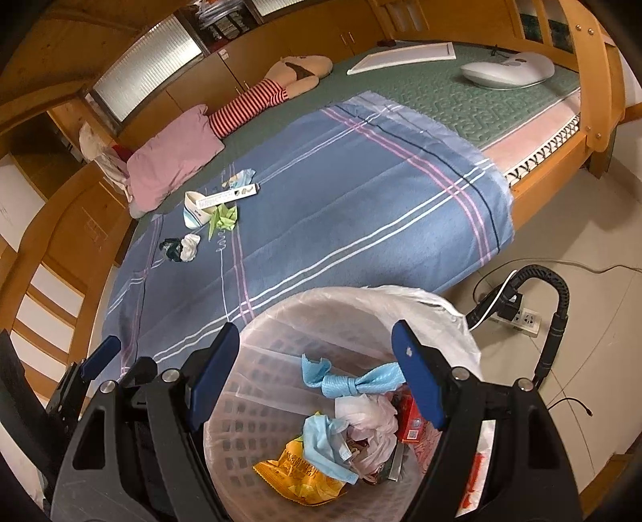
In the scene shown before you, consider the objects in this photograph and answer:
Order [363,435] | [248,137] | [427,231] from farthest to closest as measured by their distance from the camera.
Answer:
[248,137] > [427,231] > [363,435]

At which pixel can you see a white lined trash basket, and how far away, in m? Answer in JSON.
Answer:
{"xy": [261, 329], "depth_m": 0.245}

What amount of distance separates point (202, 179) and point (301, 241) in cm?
65.3

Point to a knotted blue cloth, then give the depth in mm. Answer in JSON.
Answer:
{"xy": [349, 382], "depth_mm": 263}

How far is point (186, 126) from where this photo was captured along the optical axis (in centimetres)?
93.6

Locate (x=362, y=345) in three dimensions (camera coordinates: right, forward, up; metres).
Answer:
(0.053, 0.281, -0.102)

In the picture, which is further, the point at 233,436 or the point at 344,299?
the point at 233,436

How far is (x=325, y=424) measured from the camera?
0.216 metres

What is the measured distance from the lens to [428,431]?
217mm

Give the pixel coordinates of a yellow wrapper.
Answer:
(297, 474)

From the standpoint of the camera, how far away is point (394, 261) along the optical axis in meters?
0.291

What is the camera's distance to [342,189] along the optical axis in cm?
38.8

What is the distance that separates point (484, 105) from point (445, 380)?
580 millimetres

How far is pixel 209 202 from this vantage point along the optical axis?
1.556 feet

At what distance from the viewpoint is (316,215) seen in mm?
379

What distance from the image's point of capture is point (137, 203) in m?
0.899

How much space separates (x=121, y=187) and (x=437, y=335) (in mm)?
1517

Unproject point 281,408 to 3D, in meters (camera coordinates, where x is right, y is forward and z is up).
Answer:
(-0.046, 0.274, -0.188)

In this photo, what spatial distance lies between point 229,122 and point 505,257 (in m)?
1.239

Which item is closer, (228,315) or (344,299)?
(344,299)
